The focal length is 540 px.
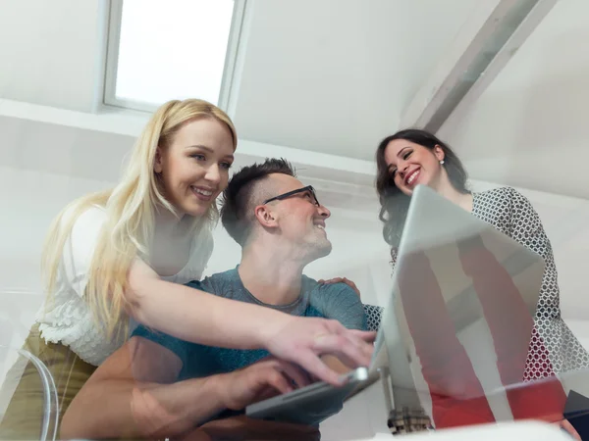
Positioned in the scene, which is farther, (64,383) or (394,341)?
(64,383)

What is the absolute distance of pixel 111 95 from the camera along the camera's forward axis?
0.80 metres

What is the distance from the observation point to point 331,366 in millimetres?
449

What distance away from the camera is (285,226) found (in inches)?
22.8

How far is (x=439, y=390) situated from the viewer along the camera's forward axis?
1.69 feet

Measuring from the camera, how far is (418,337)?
0.50 meters

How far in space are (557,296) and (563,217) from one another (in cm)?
15

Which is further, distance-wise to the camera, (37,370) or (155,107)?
(155,107)

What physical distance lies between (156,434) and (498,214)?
17.2 inches

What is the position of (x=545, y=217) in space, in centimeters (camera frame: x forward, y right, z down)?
(69, 32, 0)

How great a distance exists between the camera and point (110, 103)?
796 millimetres

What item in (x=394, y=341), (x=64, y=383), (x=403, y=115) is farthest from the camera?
(x=403, y=115)

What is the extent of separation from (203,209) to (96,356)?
19 cm

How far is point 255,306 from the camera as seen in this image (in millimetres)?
505

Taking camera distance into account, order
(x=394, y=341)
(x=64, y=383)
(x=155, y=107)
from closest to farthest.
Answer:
(x=394, y=341)
(x=64, y=383)
(x=155, y=107)

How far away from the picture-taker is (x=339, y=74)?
0.93 meters

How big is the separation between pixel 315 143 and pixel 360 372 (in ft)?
1.41

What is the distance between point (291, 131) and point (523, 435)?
526 mm

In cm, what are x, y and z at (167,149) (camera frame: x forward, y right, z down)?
(61, -14, -8)

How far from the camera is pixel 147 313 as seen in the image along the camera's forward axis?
1.68 ft

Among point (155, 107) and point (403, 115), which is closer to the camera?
point (155, 107)

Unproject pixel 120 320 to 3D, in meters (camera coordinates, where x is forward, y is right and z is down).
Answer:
(0.53, -0.17, 0.10)

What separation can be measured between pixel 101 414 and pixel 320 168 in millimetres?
405
